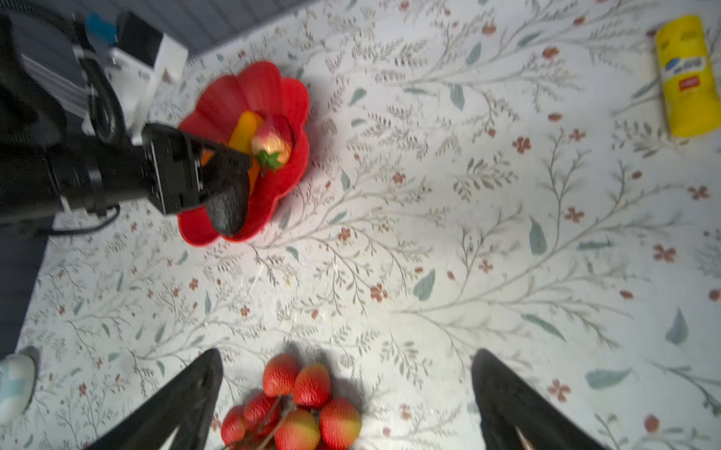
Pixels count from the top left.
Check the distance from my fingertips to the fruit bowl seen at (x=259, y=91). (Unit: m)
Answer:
0.39 m
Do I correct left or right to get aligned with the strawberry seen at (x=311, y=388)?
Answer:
left
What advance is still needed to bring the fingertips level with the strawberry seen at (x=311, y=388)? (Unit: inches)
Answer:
3 in
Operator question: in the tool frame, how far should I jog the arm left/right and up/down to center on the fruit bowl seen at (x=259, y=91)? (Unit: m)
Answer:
0.14 m left, then 0.08 m up
